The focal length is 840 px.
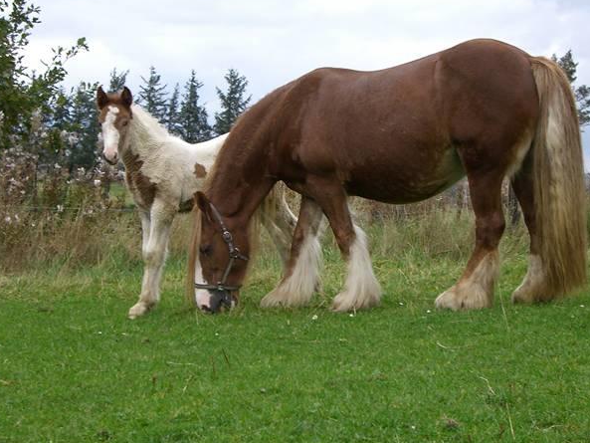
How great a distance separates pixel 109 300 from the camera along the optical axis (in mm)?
9282

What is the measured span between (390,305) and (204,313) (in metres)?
1.79

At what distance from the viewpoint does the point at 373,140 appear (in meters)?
7.77

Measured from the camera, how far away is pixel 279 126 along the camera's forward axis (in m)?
8.32

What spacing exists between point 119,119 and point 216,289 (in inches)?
73.7

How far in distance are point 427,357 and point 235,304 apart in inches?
114

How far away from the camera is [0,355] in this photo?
6.27 m

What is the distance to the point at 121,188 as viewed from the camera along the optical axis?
620 inches

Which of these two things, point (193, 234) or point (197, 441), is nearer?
point (197, 441)

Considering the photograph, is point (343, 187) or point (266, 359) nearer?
point (266, 359)

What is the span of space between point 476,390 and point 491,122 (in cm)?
310

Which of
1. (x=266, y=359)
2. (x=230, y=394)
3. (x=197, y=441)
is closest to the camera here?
(x=197, y=441)

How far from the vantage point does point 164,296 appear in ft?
31.3

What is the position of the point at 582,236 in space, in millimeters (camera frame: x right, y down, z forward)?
(2463, 128, 7191)

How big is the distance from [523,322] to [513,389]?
6.86 feet

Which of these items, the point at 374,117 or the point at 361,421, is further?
the point at 374,117

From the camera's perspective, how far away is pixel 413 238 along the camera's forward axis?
12.3m

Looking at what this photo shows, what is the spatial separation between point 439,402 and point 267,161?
4321 mm

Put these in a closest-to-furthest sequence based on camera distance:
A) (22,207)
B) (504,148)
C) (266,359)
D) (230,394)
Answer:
(230,394)
(266,359)
(504,148)
(22,207)

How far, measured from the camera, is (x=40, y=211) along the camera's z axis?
12.3m

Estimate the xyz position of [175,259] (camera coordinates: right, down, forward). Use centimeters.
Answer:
(-174, 55, 1234)

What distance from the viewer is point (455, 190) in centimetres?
1455

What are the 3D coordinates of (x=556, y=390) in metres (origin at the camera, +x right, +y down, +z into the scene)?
(1.45, 0.94, 4.65)
